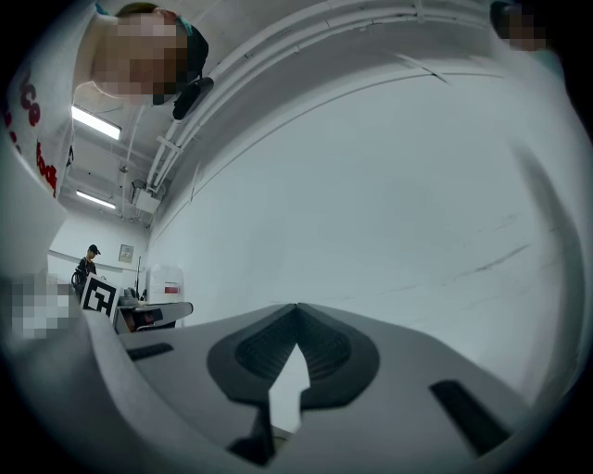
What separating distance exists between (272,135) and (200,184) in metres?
0.852

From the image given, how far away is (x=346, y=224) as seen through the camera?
0.415 metres

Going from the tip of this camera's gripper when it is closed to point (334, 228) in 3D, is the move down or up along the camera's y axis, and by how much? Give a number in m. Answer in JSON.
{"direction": "up", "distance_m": 0.077}

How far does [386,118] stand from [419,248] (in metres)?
0.516

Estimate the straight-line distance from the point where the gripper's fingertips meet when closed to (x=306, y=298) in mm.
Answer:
353

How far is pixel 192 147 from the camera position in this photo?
5.137 ft

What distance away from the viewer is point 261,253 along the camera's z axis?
0.554 meters

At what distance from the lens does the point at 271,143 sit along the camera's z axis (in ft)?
2.291

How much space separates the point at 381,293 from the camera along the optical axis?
1.073 feet

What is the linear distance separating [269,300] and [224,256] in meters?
0.354

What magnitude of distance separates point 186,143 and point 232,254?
1362mm

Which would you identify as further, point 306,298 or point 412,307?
point 306,298

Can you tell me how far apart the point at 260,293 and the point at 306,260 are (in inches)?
9.12

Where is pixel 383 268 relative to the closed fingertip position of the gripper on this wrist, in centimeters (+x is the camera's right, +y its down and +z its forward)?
(23.6, 3.4, 23.3)

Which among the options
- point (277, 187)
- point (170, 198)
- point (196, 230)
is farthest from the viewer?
point (170, 198)

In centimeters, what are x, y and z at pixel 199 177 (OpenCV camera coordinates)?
(-104.6, -62.2, 124.1)

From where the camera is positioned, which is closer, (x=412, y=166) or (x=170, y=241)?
(x=412, y=166)

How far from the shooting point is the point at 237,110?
1.260 meters

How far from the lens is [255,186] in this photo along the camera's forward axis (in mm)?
671

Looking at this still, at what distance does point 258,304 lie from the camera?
0.509 metres

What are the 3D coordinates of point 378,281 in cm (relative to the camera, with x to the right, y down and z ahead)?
(21.6, 12.5, 33.8)

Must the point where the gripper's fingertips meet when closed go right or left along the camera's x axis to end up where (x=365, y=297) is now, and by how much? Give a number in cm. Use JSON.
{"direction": "right", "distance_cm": 19.2}

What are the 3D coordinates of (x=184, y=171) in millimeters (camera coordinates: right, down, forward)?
(-1731, -980, 1679)

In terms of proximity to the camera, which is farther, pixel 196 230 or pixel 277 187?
pixel 196 230

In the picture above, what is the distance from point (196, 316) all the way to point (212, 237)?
0.535 meters

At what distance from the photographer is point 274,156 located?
0.654m

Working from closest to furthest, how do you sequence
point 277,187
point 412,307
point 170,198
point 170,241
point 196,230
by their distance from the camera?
point 412,307, point 277,187, point 196,230, point 170,241, point 170,198
